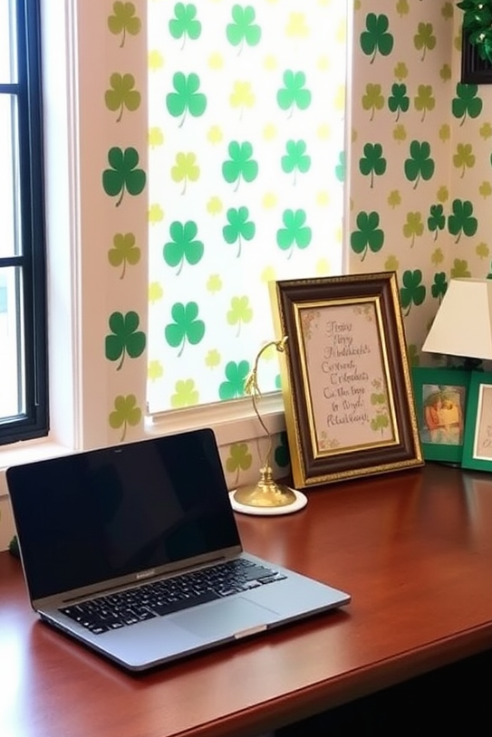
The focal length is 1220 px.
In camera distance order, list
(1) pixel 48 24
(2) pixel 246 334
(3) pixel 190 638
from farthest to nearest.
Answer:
(2) pixel 246 334 → (1) pixel 48 24 → (3) pixel 190 638

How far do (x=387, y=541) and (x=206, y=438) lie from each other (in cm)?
40

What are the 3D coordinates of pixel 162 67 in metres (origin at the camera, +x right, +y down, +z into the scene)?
(-0.16, -0.57, 2.29)

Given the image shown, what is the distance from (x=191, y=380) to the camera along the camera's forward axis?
2.44 metres

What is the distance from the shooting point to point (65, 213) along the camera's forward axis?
2.16 metres

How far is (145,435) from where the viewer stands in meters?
2.33

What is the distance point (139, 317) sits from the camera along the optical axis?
2274mm

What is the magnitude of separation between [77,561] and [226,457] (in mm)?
640

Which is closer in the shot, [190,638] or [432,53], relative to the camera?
[190,638]

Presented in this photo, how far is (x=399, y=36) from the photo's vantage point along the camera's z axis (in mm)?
2630

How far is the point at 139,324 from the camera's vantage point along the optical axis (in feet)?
7.47

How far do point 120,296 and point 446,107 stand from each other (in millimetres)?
988

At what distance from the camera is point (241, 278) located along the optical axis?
2.49m

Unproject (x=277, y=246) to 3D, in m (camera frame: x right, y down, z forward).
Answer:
(0.07, -0.26, 2.55)

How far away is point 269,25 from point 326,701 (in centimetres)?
138

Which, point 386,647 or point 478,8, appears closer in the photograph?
point 386,647

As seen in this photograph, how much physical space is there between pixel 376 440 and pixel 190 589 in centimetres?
77

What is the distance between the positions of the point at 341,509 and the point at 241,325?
0.43 metres

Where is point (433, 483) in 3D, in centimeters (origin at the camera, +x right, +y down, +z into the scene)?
(39, 24, 255)

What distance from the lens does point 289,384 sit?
8.07 feet

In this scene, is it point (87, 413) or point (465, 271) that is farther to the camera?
point (465, 271)

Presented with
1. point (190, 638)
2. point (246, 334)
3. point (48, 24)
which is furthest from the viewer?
point (246, 334)

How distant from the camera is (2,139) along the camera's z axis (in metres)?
2.17
